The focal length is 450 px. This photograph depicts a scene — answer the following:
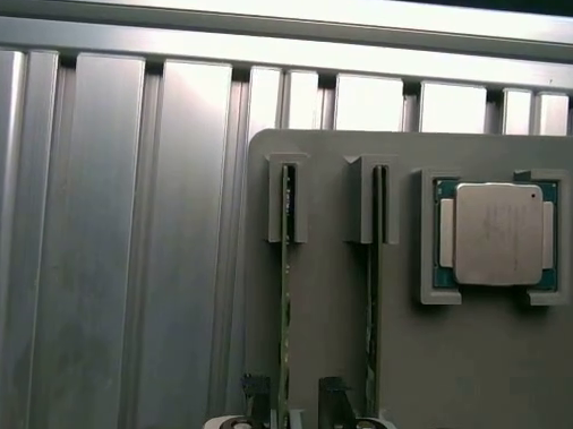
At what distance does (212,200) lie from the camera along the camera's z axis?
0.20m

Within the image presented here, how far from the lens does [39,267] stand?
197mm

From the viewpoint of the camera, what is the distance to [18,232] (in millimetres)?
197

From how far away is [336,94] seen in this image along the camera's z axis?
0.21m

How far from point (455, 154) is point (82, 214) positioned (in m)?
0.17

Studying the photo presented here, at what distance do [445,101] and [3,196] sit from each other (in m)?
0.21

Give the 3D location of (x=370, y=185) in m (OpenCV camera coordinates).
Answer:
(0.033, -0.012, 0.177)

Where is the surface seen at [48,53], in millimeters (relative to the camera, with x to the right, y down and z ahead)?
(-109, -74, 200)

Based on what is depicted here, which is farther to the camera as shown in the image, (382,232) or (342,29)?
(342,29)

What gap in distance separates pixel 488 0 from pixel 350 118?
1.14m

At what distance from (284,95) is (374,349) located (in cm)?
11.8

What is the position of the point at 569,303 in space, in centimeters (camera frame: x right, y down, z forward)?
(12.7, 4.0, 20.3)

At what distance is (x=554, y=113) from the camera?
0.21m

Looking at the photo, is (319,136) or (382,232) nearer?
(382,232)

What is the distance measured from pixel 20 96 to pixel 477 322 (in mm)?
230

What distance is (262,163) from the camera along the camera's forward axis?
0.20 m

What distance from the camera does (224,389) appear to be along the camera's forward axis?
19.9cm

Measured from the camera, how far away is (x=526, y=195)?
18.9cm

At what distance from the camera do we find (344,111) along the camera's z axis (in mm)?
207

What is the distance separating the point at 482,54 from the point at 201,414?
21.4 centimetres
